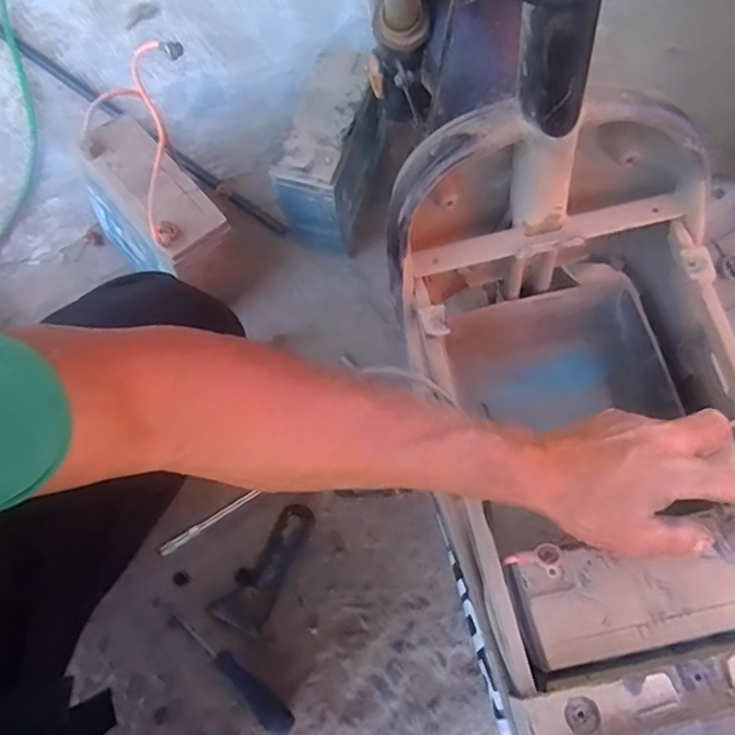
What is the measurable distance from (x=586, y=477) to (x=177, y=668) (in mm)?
510

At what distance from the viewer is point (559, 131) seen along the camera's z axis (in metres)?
0.403

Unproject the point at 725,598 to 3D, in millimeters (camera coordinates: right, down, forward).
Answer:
(237, 153, 404)

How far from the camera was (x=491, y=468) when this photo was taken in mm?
374

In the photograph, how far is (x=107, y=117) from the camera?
668mm

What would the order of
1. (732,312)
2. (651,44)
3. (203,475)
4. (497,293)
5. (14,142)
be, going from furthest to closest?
(651,44) → (14,142) → (732,312) → (497,293) → (203,475)

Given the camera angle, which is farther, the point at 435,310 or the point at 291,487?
the point at 435,310

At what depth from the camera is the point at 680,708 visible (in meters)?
0.372

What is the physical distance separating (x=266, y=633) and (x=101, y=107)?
1.945 feet

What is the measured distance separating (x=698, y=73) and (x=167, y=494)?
101.6cm

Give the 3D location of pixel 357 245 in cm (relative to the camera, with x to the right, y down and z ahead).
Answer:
(-1.4, -16.3, 81.8)

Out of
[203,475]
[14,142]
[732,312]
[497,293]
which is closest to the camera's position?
[203,475]

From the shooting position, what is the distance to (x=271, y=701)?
2.056 ft

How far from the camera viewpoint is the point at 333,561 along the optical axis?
27.05 inches

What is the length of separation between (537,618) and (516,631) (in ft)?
0.055

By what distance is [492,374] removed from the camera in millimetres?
667

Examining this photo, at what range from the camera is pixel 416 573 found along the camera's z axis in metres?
0.687

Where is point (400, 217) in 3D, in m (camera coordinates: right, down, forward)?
(0.025, -0.113, 0.459)

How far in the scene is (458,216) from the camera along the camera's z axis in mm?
538

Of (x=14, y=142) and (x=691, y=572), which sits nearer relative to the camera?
(x=691, y=572)

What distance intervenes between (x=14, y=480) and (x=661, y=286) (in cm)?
59.3

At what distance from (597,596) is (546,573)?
0.036 metres
